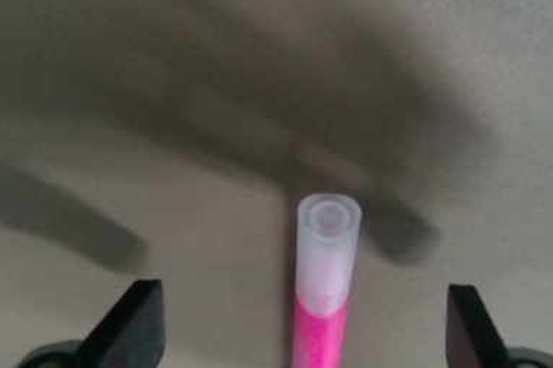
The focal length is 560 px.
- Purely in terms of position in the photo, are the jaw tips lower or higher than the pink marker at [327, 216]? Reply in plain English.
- The jaw tips are lower in the photo.
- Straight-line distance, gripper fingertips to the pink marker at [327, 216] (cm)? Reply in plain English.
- Roughly 4.6 cm.
